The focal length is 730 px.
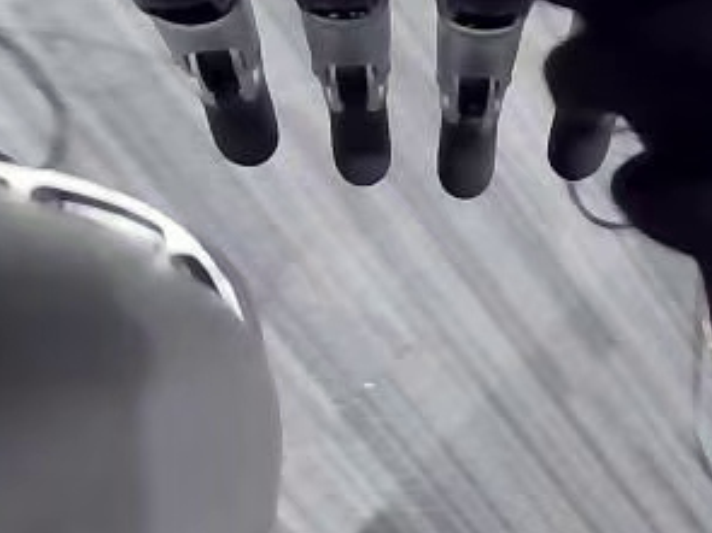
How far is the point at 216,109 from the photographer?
0.494ft

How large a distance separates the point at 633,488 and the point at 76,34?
2.072ft

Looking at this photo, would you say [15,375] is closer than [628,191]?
No

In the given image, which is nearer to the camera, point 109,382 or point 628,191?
point 628,191

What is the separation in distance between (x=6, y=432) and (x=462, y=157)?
3.79 inches

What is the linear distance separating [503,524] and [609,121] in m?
0.592

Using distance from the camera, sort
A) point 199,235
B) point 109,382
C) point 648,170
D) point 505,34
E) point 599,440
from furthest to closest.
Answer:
point 599,440
point 199,235
point 109,382
point 505,34
point 648,170

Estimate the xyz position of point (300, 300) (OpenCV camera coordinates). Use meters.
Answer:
(-0.042, 0.027, 0.603)

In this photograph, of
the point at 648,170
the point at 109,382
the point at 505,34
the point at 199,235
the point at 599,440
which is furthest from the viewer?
the point at 599,440

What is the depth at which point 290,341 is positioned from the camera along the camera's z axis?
59.8 cm

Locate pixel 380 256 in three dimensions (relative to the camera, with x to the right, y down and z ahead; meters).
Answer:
(0.024, -0.008, 0.631)

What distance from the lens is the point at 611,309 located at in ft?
2.343

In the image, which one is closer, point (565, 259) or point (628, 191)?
point (628, 191)

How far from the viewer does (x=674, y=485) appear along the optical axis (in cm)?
72.1

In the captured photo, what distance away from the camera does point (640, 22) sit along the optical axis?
50mm

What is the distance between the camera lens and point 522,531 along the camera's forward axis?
2.156ft

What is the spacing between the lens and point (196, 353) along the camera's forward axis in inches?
6.63

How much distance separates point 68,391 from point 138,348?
2.0 cm

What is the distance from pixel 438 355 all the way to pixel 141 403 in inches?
20.17

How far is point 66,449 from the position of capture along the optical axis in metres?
0.127

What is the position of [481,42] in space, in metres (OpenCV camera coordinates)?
(0.021, -0.036, 0.116)

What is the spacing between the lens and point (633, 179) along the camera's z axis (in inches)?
2.35

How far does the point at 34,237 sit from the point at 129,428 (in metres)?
0.038
